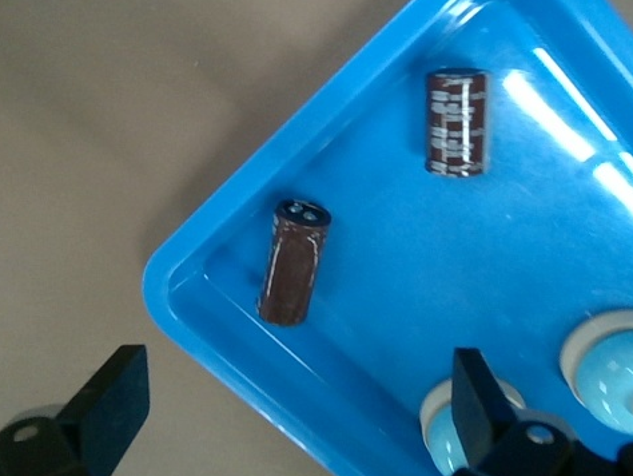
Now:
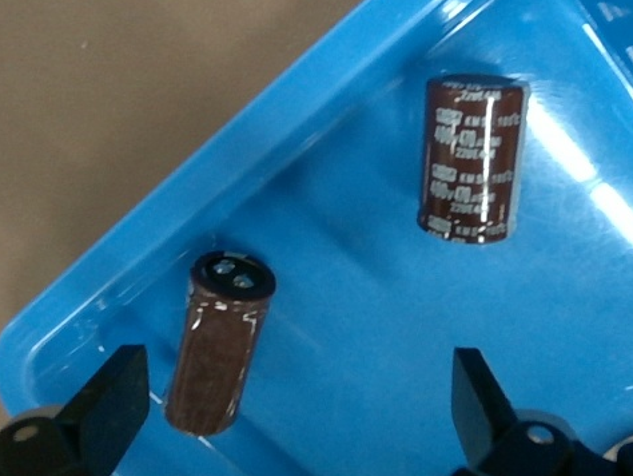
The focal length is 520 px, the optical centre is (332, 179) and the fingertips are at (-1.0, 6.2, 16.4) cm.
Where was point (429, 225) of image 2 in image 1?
[432, 167]
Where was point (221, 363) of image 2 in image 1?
[297, 272]
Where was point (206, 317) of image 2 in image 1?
[287, 239]
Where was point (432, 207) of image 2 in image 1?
[433, 155]
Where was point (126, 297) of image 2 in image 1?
[224, 237]
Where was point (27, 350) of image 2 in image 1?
[164, 275]
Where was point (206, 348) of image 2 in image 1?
[287, 262]
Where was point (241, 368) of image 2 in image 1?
[310, 276]
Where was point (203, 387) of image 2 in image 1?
[285, 291]
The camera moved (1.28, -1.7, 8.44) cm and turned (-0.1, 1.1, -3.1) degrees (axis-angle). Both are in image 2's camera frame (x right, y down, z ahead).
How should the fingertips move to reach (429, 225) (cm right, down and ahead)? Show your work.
Match in image 1: (432, 167)
Lens distortion: small
Without the rotation = (432, 167) rotated by (0.1, -1.1, 3.1) degrees = (422, 171)
Disparity in y = 171 - 225 = -54 px
Pixels from centre = 171 - 179 = -8 px
Depth = (focal length * move down - pixels from centre * move ahead) / disparity = (520 * (-1.7) - (-8) * 8.44) / (-54) = (-884 - (-67.52)) / (-54) = -816.48 / (-54) = 15.1 cm
Right of the camera = (x - centre x) * depth / focal length = (429 - 332) * 15.1 / 520 = 2.8 cm
Down from the camera = (y - centre y) * depth / focal length = (225 - 179) * 15.1 / 520 = 1.3 cm
From the fingertips = (right, down, depth) - fingertips = (2.8, 1.3, 15.1) - (-1.0, 6.2, 16.4) = (3.8, -4.9, -1.3) cm
Between the fingers? no
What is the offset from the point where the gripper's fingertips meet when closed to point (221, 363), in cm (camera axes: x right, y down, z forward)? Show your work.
Match in image 1: (297, 272)
Lens distortion: small
Without the rotation = (297, 272) rotated by (0.1, -1.1, 3.1) degrees = (282, 269)
Disparity in y = 269 - 363 = -94 px
Pixels from centre = 269 - 179 = 90 px
Depth = (focal length * move down - pixels from centre * move ahead) / disparity = (520 * (-1.7) - 90 * 8.44) / (-94) = (-884 - 759.6) / (-94) = -1643.6 / (-94) = 17.5 cm
Right of the camera = (x - centre x) * depth / focal length = (221 - 332) * 17.5 / 520 = -3.7 cm
Down from the camera = (y - centre y) * depth / focal length = (363 - 179) * 17.5 / 520 = 6.2 cm
From the fingertips = (right, down, depth) - fingertips = (-3.7, 6.2, 17.5) - (-1.0, 6.2, 16.4) = (-2.7, 0.0, 1.1) cm
Between the fingers? maybe
